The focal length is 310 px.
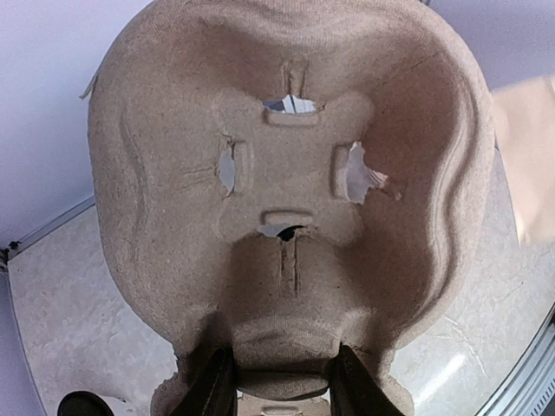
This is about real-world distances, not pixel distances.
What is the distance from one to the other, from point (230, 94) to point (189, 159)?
2.3 cm

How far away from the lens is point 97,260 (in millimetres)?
478

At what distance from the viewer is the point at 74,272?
0.464 m

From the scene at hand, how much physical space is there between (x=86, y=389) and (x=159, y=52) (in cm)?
52.8

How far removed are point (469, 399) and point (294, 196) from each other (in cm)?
50.8

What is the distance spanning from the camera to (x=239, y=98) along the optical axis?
3.46 inches

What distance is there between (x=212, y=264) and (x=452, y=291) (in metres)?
0.073

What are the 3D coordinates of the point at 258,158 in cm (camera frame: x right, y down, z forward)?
(-0.6, -1.7, 10.0)

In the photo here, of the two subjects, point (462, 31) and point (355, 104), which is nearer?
point (355, 104)

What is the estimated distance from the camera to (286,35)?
60 mm

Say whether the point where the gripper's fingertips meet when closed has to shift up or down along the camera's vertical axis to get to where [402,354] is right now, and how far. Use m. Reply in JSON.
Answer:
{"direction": "down", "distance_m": 0.173}

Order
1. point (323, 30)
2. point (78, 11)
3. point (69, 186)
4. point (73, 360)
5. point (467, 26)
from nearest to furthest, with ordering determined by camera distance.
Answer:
point (323, 30) → point (78, 11) → point (73, 360) → point (69, 186) → point (467, 26)

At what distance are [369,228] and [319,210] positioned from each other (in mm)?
19

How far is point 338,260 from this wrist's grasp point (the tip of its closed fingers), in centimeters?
3.9

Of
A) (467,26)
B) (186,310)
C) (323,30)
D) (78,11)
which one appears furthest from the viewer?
(467,26)

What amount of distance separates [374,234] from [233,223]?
47 millimetres

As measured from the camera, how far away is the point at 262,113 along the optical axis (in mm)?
93

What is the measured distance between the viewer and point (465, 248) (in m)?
0.072

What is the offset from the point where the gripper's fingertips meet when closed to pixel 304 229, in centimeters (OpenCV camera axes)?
(0.8, -4.3, 1.3)

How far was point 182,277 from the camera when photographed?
85mm

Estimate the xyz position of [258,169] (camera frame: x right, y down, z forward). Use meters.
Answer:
(-0.006, -0.013, 0.101)

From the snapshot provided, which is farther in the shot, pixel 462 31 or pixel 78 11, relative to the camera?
pixel 462 31

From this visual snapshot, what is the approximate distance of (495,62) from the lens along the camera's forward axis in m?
0.568

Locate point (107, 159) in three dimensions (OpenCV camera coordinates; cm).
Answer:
(-4.3, -1.2, 6.8)

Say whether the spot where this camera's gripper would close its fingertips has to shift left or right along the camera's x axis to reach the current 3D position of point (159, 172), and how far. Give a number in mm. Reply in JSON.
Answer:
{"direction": "left", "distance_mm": 32}

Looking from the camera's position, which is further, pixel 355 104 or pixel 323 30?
pixel 355 104

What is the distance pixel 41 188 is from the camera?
0.463 metres
